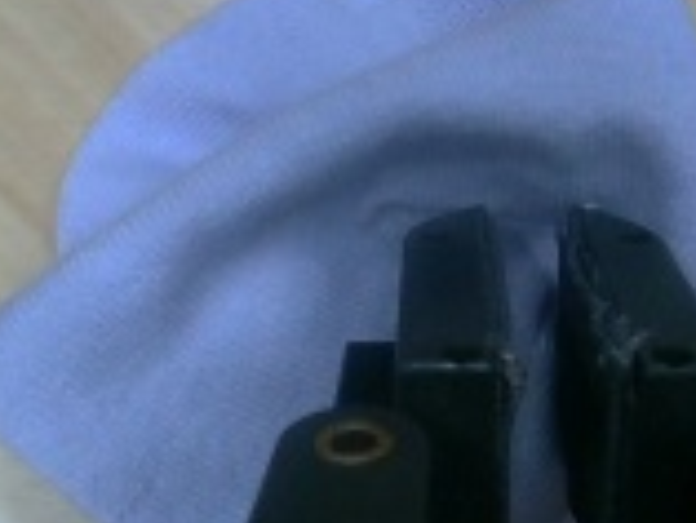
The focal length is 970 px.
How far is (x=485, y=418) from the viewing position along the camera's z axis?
0.073 metres

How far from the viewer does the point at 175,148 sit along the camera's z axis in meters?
0.106

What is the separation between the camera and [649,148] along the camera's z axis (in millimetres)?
95

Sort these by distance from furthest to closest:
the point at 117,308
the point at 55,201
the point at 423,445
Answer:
the point at 55,201 > the point at 117,308 > the point at 423,445

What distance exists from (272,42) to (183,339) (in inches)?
1.45

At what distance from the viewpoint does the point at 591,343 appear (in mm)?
78

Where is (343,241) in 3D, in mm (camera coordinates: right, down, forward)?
(0, -2, 97)

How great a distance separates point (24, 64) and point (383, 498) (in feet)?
0.284

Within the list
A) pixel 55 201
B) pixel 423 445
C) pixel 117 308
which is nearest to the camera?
pixel 423 445

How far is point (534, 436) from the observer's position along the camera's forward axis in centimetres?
8.9

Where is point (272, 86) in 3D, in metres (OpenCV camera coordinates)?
(-0.008, -0.019, 0.108)

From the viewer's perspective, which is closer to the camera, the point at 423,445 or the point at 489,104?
the point at 423,445

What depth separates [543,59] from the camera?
0.096 metres

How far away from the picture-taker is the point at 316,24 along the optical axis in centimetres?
11.1

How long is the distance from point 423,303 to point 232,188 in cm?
2.4

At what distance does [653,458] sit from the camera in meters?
0.072

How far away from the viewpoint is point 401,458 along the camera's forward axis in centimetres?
6.8

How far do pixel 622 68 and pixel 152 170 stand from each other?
0.053 m

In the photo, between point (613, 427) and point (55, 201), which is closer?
point (613, 427)

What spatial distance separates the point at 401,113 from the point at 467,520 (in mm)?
40

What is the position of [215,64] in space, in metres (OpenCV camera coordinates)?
(-0.015, -0.022, 0.109)

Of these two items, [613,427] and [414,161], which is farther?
[414,161]
